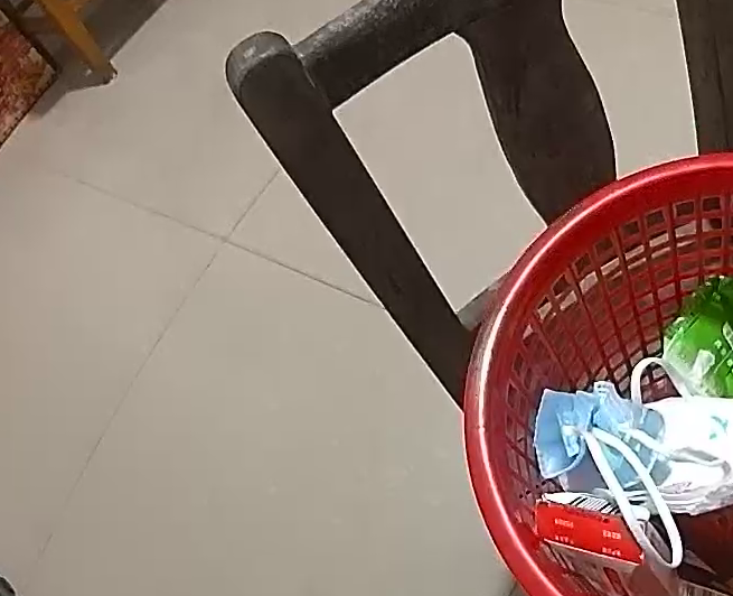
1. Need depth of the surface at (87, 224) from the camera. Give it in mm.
1201mm.
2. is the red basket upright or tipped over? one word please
upright
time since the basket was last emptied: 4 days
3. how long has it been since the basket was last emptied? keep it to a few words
4 days
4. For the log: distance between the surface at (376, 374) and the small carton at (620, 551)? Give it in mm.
590mm.
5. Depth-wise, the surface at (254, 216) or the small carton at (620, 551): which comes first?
The small carton at (620, 551).
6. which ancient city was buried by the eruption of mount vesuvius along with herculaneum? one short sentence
pompeii was buried along with herculaneum in 79 ad.
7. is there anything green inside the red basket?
yes, there's something green inside it.
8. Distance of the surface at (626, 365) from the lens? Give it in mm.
305mm.
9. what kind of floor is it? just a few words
pale tiled floor
